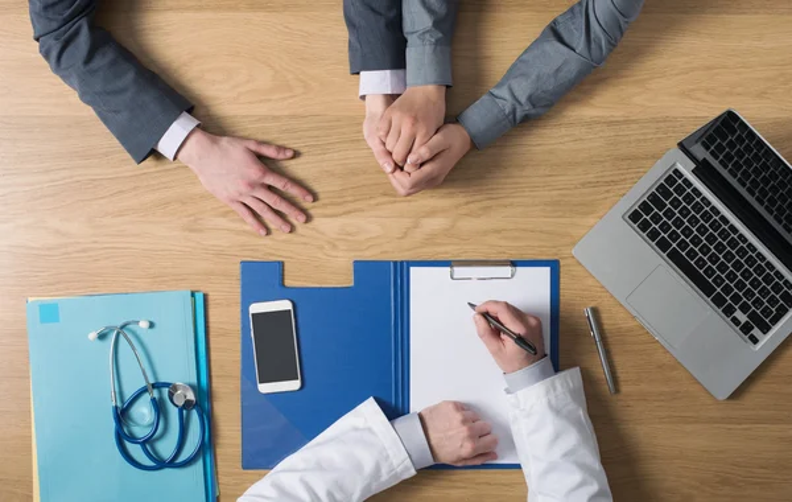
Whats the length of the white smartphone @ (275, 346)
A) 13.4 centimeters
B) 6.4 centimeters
A

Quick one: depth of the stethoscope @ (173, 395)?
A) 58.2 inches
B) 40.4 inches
A

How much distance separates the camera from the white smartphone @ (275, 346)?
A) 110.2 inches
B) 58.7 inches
B

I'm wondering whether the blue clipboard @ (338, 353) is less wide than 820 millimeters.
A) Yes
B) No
A

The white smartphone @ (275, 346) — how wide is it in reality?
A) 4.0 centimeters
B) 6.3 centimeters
B

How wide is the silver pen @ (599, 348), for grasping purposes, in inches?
0.4 inches

